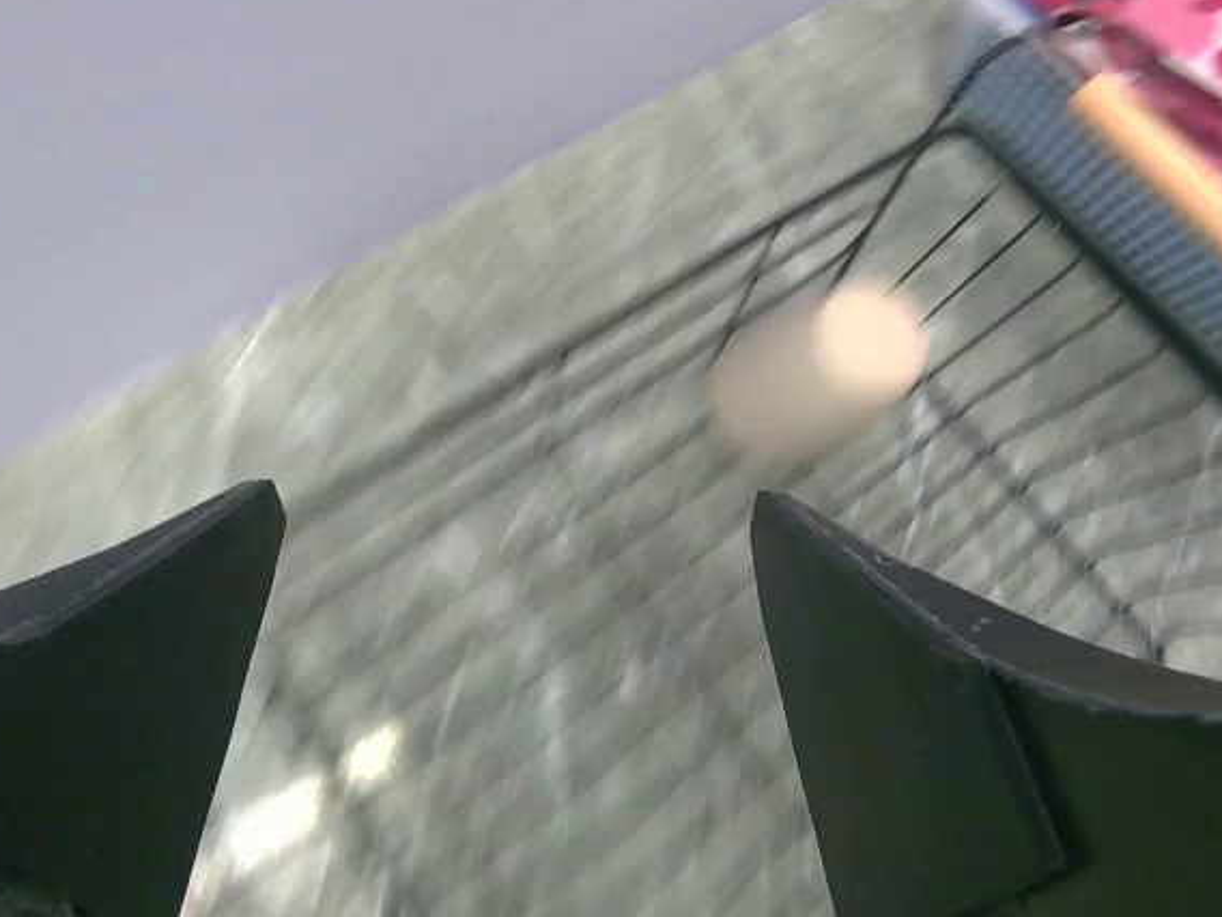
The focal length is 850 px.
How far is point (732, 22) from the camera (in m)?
0.550
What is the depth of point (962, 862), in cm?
7.5
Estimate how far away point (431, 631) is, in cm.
43.7
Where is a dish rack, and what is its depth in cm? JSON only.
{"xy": [543, 545], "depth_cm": 45.7}
